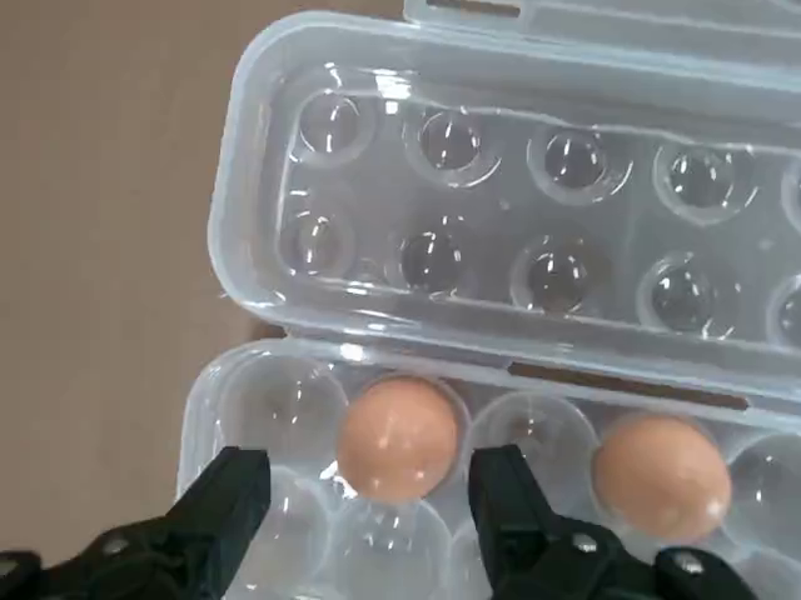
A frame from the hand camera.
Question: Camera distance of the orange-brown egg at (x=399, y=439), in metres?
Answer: ~0.162 metres

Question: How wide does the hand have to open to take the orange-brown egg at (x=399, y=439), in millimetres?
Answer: ~45 millimetres

